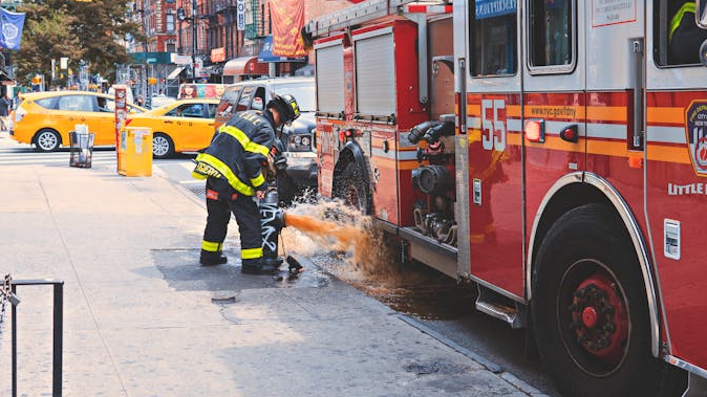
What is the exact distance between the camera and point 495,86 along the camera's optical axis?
20.3ft

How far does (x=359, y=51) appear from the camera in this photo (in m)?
9.42

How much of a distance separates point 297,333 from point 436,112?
7.60 ft

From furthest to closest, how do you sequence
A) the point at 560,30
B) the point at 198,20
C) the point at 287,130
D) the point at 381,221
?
the point at 198,20 > the point at 287,130 > the point at 381,221 > the point at 560,30

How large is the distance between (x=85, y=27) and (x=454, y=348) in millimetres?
61502

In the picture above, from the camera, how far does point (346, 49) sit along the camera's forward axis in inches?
389

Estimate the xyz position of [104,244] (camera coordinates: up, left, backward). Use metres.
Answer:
(-0.48, 2.60, -10.89)

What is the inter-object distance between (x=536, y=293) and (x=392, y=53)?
332cm

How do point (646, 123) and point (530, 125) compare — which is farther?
point (530, 125)

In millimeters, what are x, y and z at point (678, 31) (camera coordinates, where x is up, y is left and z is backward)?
(709, -1381, -4394)

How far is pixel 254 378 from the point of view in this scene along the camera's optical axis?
597 centimetres

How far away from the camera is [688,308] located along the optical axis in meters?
4.32

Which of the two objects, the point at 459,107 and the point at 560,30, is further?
the point at 459,107

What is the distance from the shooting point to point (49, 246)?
10657 millimetres

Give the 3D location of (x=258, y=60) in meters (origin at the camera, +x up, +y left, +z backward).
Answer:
(6.61, 4.53, -49.64)

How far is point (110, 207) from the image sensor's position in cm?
1418

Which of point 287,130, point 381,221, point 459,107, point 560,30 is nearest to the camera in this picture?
point 560,30

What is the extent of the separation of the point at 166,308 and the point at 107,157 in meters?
18.5

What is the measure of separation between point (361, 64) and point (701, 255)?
18.1 ft

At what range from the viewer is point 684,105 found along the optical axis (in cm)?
429

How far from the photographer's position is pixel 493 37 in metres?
6.30

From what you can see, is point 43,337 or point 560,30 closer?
point 560,30

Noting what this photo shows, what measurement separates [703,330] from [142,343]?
12.6 ft
